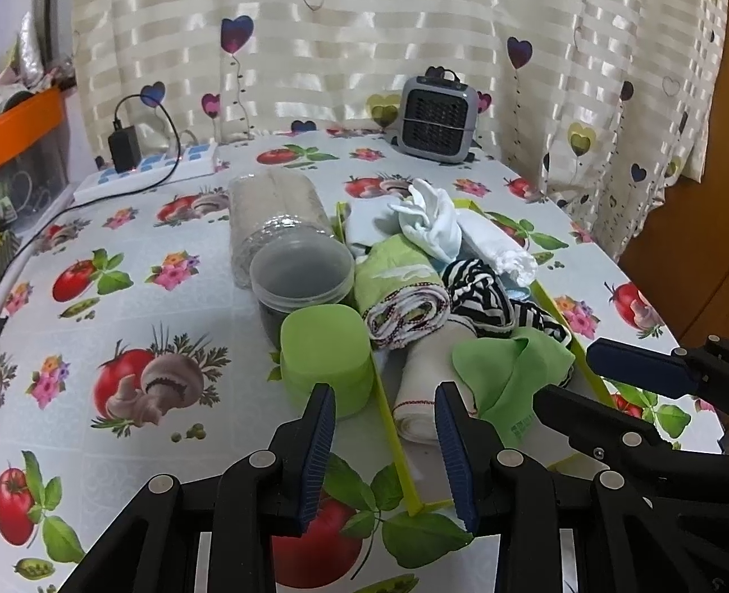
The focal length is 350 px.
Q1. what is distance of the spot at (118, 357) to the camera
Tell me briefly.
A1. I'd say 22.8cm.

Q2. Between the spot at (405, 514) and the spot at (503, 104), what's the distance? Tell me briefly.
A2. Straight line: 70.5cm.

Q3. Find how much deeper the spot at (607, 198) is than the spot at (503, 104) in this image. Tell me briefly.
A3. Roughly 20.6cm.

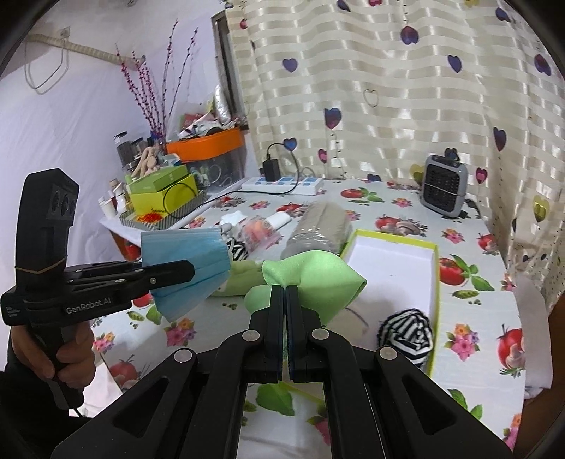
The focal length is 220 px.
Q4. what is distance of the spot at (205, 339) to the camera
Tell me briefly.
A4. I'd say 26.2cm.

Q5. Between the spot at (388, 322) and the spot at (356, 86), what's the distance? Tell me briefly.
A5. Straight line: 55.0cm.

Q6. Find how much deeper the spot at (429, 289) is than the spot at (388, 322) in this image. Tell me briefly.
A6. Roughly 4.6cm.

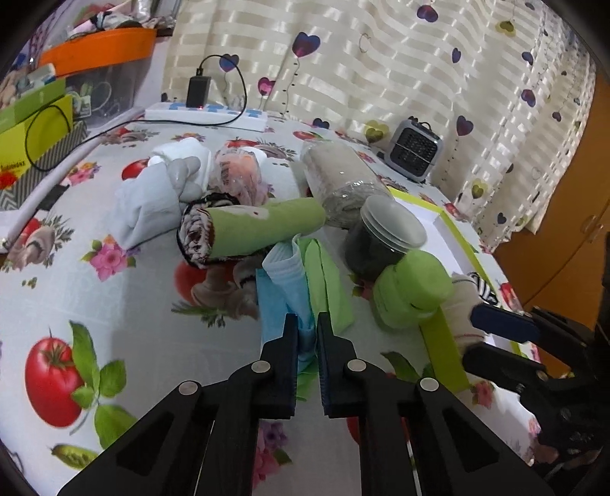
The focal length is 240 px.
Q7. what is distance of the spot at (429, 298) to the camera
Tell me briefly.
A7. I'd say 15.1cm.

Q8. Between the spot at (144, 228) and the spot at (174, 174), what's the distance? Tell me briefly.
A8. Straight line: 4.9cm.

